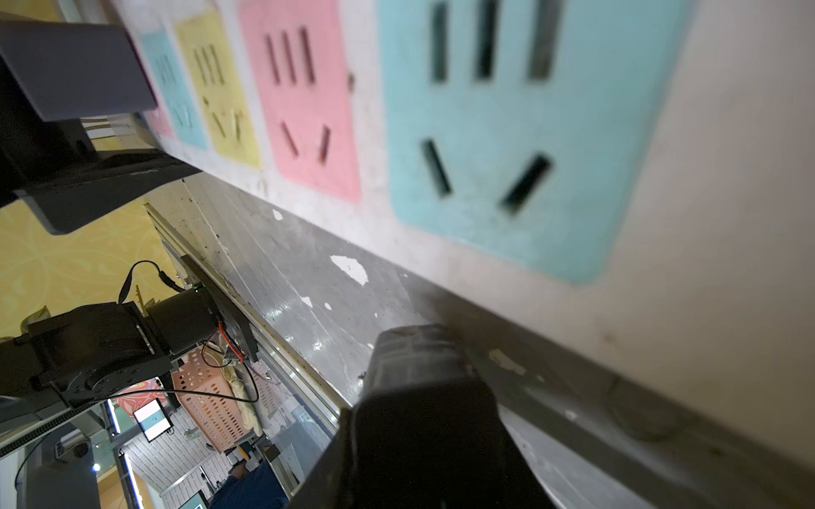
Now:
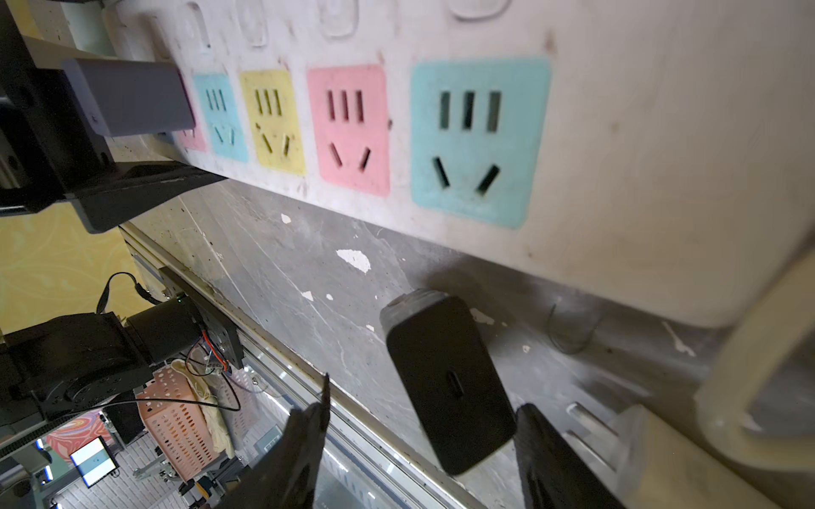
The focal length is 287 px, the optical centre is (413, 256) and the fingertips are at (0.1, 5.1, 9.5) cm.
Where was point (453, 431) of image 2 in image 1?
out of view
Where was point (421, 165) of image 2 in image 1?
[403, 153]
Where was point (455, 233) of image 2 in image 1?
[463, 275]
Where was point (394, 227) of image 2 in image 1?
[372, 250]
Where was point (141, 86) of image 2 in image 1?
[71, 57]
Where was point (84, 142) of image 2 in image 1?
[52, 128]
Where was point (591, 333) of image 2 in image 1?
[684, 423]
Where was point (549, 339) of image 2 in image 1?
[609, 413]
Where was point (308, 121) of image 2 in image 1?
[252, 88]
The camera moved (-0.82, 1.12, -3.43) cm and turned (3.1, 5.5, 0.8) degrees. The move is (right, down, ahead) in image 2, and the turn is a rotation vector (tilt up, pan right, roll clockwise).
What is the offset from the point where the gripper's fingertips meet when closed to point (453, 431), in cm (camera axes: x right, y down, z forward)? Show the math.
Match in image 1: out of view, so can't triangulate
Estimated depth ≈ 8.9 cm
Right of the camera ≈ 1.2 cm
Down from the camera ≈ 5.1 cm
Offset = (right, down, depth) - fingertips = (1.2, 5.1, 8.9) - (0.1, 5.1, 9.5) = (1.1, 0.0, -0.6) cm
Between the fingers? yes
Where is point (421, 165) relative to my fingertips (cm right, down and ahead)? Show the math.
Match in image 1: (403, 153)
Lens distortion: small
Without the rotation = (403, 153) rotated by (-3.1, -5.5, -0.8) degrees = (374, 170)
Shift in x = 374 - 421 = -47 px
Pixels from centre = 374 - 413 = -39 px
Depth = (focal length * move right - pixels from centre * move ahead) / shift = (287 * (-0.82) - (-39) * (-3.43)) / (-47) = (-235.34 - 133.77) / (-47) = -369.11 / (-47) = 7.9 cm
Right of the camera ≈ 0.2 cm
Down from the camera ≈ -2.3 cm
Offset = (right, down, depth) - fingertips = (0.2, -2.3, 7.9) - (0.1, 5.1, 9.5) = (0.1, -7.4, -1.6) cm
Between the fingers? no
